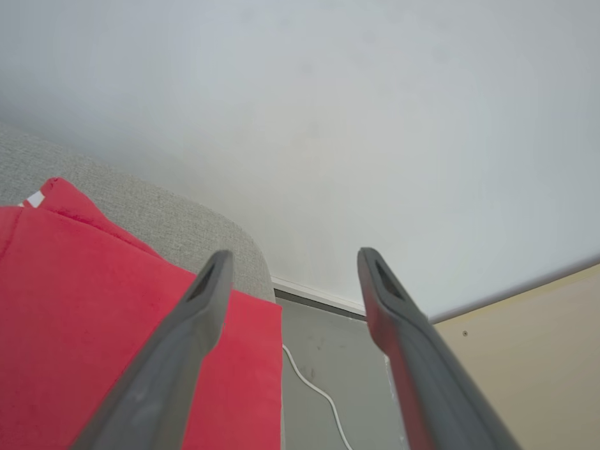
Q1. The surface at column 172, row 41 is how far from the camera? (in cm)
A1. 30.0 cm.

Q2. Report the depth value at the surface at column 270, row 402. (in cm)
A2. The depth is 21.4 cm.

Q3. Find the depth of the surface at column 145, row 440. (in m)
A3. The surface at column 145, row 440 sits about 0.053 m away.

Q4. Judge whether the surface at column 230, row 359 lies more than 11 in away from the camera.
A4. no

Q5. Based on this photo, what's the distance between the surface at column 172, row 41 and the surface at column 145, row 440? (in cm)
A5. Just about 33.5 cm.

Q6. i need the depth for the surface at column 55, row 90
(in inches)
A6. Approximately 12.7 in.

